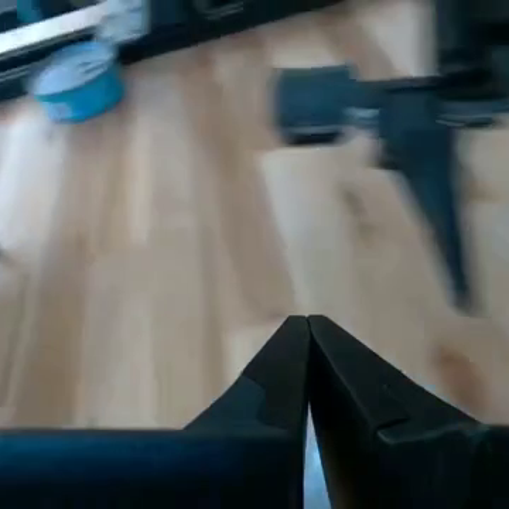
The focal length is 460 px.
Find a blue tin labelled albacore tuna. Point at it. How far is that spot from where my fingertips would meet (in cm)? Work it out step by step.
Where the fingertips would meet: at (311, 338), depth ≈ 11.0 cm
Blue tin labelled albacore tuna: at (75, 85), depth ≈ 40.5 cm
Ahead = object depth − fingertip depth = 40.5 − 11.0 = 29.5 cm
Right of the fingertips ≈ -18.2 cm
Down from the fingertips ≈ -17.3 cm
Distance = √(ahead² + right² + down²) = √(29.5² + (-18.2)² + (-17.3)²) = 38.7 cm
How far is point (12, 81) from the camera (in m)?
0.472
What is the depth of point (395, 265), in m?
0.263
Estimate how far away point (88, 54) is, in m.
0.440
